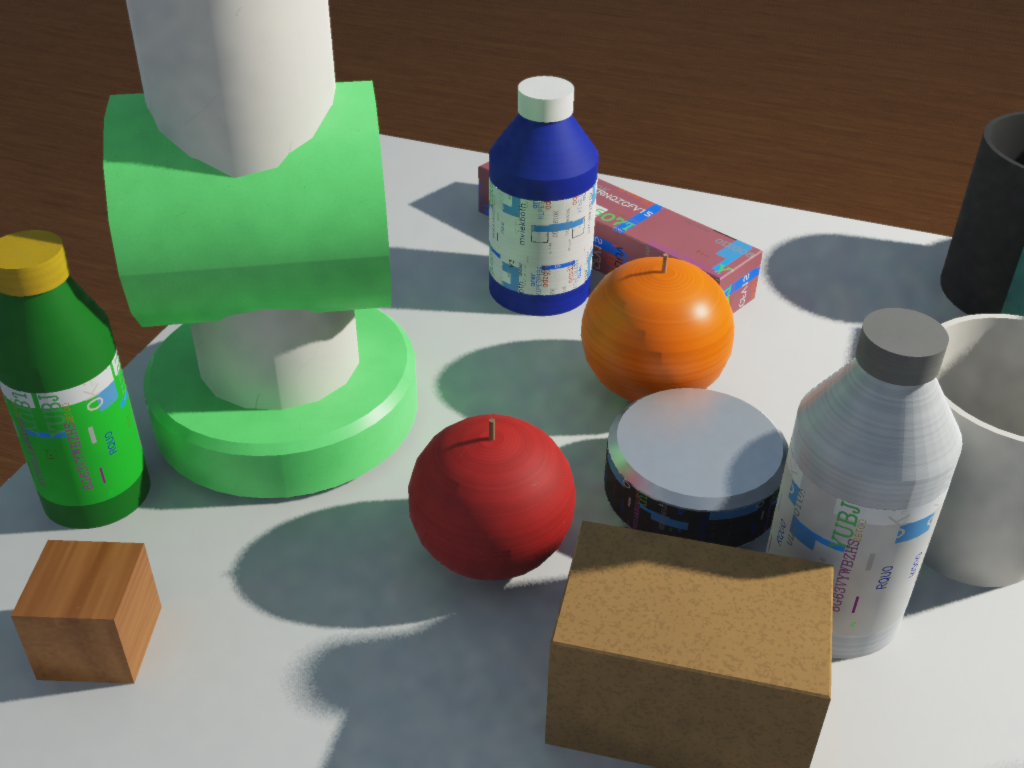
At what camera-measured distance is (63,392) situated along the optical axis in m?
0.475

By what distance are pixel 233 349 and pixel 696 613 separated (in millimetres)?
244

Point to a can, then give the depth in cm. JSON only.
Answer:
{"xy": [695, 466], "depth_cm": 51.0}

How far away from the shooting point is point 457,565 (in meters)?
0.475

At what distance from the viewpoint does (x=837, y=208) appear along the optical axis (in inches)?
88.44

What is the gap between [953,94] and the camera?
267.9 centimetres

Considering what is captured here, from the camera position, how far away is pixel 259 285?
0.483 metres

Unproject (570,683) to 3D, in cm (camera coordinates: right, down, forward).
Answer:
(2.1, 10.9, 41.0)

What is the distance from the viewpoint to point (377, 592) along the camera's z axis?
49.6 cm

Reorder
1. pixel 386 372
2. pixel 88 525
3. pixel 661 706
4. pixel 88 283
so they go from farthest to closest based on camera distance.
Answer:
pixel 88 283 > pixel 386 372 > pixel 88 525 > pixel 661 706

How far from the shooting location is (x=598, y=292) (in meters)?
0.575

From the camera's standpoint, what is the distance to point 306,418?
1.750ft

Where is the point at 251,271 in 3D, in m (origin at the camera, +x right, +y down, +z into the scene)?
(-0.110, -0.048, 0.476)

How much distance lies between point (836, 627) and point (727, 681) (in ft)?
0.301

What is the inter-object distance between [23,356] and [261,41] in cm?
16.2

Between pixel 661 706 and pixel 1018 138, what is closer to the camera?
pixel 661 706

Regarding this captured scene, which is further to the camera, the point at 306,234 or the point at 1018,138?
the point at 1018,138

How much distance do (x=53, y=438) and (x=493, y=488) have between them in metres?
0.194

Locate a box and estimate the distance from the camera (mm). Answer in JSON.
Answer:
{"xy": [689, 653], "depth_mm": 395}
